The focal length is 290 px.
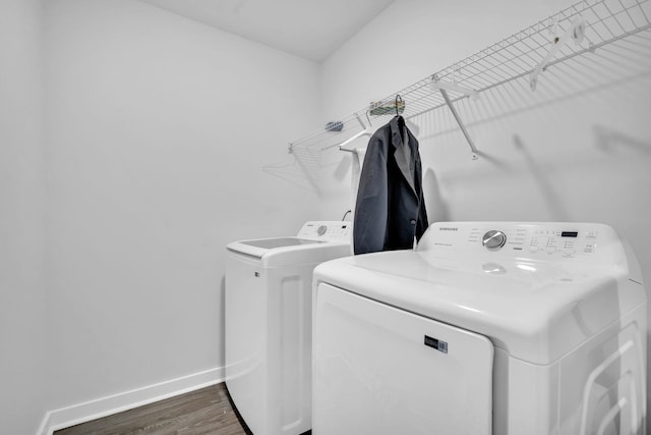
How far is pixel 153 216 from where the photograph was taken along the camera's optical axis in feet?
6.06

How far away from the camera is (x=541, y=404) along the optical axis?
468 millimetres

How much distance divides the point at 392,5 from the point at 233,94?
4.07 feet

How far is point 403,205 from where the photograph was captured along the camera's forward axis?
1.43 m

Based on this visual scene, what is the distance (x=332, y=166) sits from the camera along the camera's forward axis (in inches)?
94.8

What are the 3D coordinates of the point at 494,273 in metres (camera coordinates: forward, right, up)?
(0.80, 0.47, -0.16)

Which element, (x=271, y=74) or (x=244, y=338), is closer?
(x=244, y=338)

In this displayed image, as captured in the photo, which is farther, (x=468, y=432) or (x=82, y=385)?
(x=82, y=385)

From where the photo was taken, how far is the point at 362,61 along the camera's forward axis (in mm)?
2117

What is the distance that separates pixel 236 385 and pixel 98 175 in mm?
1467

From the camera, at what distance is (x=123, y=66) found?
5.79 ft

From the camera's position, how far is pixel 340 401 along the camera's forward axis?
0.87 metres

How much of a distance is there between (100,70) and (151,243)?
3.50ft

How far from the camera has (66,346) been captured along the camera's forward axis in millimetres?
1607

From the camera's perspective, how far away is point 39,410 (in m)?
1.45

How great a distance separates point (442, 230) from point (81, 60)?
2181mm

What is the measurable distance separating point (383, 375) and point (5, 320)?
142 centimetres

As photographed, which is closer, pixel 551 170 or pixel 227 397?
pixel 551 170

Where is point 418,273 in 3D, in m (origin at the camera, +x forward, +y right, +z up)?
(0.83, 0.27, -0.16)

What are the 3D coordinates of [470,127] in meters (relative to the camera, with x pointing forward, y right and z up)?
(1.43, 0.72, 0.44)

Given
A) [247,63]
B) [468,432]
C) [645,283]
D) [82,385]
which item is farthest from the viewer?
[247,63]

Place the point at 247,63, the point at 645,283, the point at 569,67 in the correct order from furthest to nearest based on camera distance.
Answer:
the point at 247,63 → the point at 569,67 → the point at 645,283

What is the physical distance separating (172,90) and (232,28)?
2.13 ft
